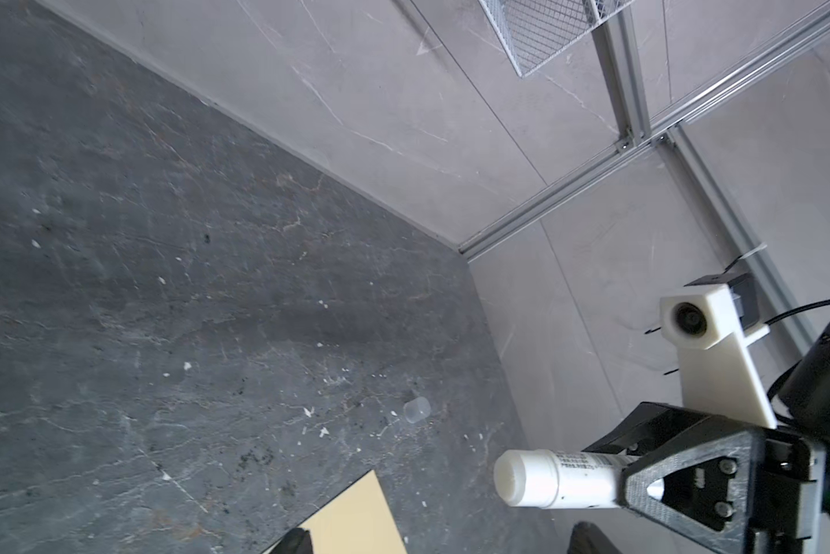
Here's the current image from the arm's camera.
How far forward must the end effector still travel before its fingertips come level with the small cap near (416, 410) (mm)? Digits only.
334
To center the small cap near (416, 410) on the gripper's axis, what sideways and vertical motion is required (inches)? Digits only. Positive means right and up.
(-1.1, -8.5)
